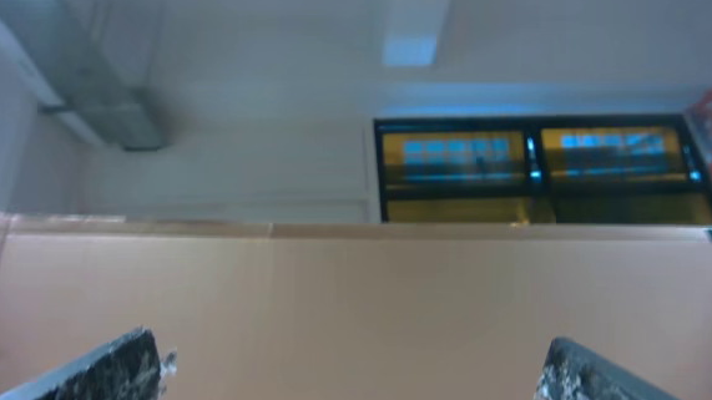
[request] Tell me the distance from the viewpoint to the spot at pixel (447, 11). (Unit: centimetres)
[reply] about 211.3 cm
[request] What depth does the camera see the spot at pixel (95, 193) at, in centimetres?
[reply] about 235.1 cm
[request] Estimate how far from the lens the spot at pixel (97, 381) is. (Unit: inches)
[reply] about 2.9 in
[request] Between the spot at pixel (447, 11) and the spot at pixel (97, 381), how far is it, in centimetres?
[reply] about 233.5 cm
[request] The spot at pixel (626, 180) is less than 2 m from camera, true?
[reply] nope
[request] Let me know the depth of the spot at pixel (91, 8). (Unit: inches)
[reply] about 83.7 in
